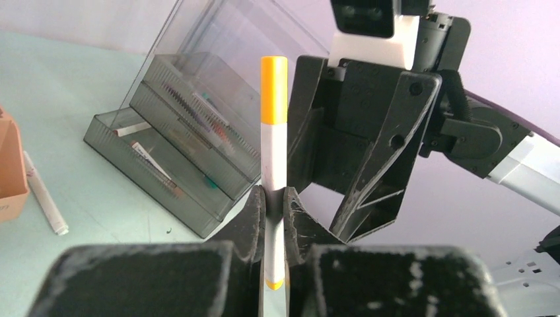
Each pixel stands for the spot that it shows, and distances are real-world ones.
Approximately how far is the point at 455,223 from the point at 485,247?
0.264 ft

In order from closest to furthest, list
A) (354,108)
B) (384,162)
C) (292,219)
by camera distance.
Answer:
1. (292,219)
2. (384,162)
3. (354,108)

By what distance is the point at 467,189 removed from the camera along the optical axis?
0.624m

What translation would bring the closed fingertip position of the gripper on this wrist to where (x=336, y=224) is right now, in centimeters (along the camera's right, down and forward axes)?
(3.2, 1.8, 0.5)

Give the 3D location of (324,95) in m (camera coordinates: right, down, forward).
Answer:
(0.031, -0.047, 0.207)

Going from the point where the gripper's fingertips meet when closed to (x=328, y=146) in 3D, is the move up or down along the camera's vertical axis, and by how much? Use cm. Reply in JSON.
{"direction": "up", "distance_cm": 2.7}

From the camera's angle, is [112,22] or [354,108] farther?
[112,22]

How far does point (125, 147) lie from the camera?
411 mm

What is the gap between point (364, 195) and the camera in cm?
16.1

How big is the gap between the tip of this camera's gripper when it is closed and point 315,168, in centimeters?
8.6

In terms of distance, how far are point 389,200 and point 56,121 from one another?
477mm

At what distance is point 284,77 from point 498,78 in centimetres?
60.8

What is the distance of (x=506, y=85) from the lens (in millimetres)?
548

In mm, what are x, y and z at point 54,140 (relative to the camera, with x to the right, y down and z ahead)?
(-321, -26, 398)

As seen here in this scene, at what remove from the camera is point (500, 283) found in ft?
1.179

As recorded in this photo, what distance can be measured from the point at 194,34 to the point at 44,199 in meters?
0.332

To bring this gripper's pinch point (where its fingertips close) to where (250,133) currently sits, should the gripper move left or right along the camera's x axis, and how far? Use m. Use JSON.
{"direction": "left", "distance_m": 0.048}

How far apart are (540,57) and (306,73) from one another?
575 millimetres

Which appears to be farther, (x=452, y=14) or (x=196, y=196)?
(x=452, y=14)

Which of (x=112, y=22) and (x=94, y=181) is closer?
(x=94, y=181)

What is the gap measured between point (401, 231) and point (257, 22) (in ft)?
1.885

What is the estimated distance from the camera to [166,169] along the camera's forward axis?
50.1cm

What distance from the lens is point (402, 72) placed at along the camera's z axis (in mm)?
168

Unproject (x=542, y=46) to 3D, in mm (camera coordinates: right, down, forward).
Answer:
(477, -207, 515)

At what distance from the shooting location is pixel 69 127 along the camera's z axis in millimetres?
428

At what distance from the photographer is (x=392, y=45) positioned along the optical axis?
185 millimetres

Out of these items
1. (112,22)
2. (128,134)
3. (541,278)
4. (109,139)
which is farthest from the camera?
(112,22)
